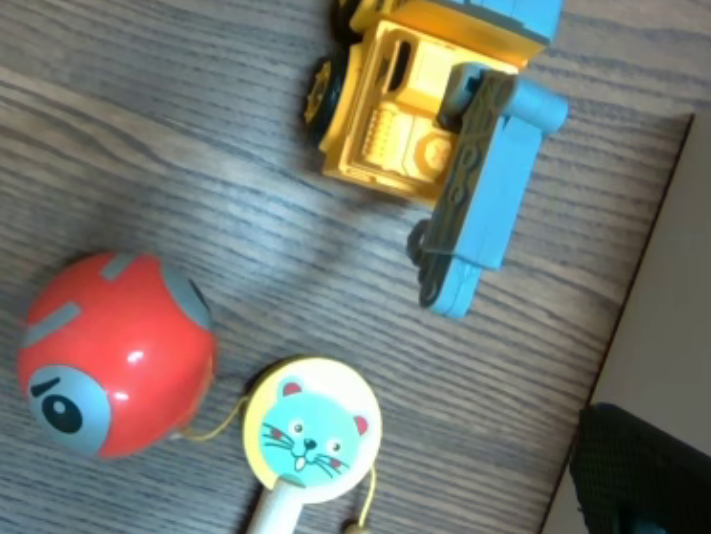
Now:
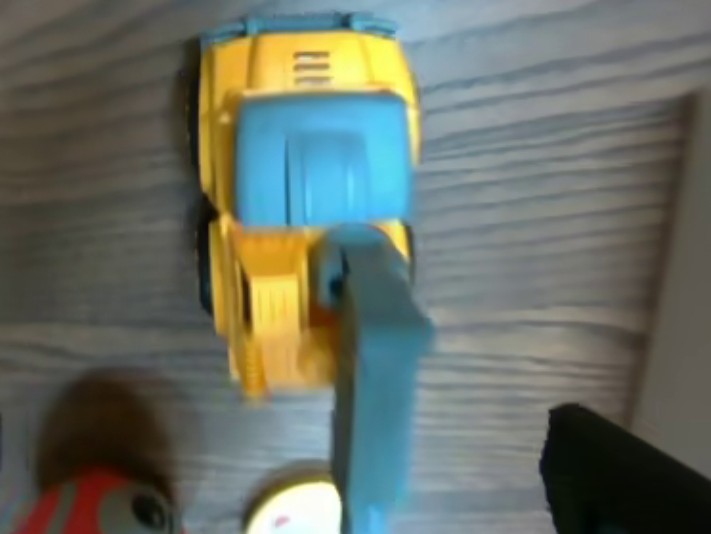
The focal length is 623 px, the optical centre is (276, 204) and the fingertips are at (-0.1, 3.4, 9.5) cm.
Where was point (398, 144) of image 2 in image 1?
out of view
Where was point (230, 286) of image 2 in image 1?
[372, 74]
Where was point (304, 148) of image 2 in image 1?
out of view
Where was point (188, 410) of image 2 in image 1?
[236, 250]
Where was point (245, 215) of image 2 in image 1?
out of view
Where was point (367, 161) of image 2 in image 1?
out of view
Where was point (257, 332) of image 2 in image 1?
[407, 90]
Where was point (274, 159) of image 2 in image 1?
out of view
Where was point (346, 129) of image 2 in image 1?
out of view
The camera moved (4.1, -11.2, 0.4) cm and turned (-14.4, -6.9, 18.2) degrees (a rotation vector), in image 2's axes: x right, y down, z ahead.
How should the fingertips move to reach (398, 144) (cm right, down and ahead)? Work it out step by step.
Match in image 1: out of view, so can't triangulate
Depth by eye ≈ 13.5 cm
Right of the camera = (x - centre x) · depth / focal length = (398 - 276) · 13.5 / 623 = 2.6 cm
Down from the camera = (y - centre y) · depth / focal length = (144 - 204) · 13.5 / 623 = -1.3 cm
Offset = (right, down, depth) - fingertips = (2.6, -1.3, 13.5) - (-0.1, 3.4, 9.5) = (2.7, -4.7, 4.0) cm
Would the fingertips close on that exact spot? no
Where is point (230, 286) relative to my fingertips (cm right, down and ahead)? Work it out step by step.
Match in image 1: (372, 74)
Lens distortion: small
With the camera's turn undone = (372, 74) rotated by (14.4, 6.9, -18.2) degrees = (385, -146)
Parallax in y = -146 - 286 = -432 px
Pixels from centre = -146 - 204 = -350 px
Depth = (focal length · move down - pixels from centre · move ahead) / parallax = (623 · (-11.2) - (-350) · 0.4) / (-432) = (-6977.6 - (-140)) / (-432) = -6837.6 / (-432) = 15.8 cm
Right of the camera = (x - centre x) · depth / focal length = (230 - 276) · 15.8 / 623 = -1.2 cm
Down from the camera = (y - centre y) · depth / focal length = (286 - 204) · 15.8 / 623 = 2.1 cm
Offset = (right, down, depth) - fingertips = (-1.2, 2.1, 15.8) - (-0.1, 3.4, 9.5) = (-1.1, -1.3, 6.3) cm
Would the fingertips close on that exact spot? no
